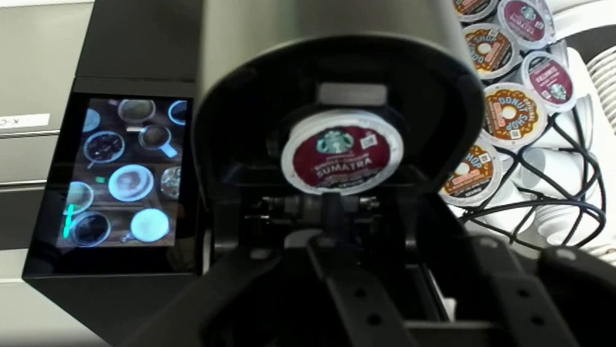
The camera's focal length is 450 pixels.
<question>Is it the case that pixel column 105, row 274 is closer to the camera than the pod at pixel column 341, row 152? Return JSON.</question>
<answer>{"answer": false}</answer>
<question>How far is pixel column 35, row 207 from me, looking through this camera? In mm, please. Return JSON.</question>
<answer>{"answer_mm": 374}</answer>
<question>What distance is pixel column 506, row 247 from the camera at? In mm, please. Return JSON.</question>
<answer>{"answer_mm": 127}</answer>
<question>In this picture, how far from the camera is pixel column 135, row 202? In mm, please. Return JSON.</question>
<answer>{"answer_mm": 235}</answer>
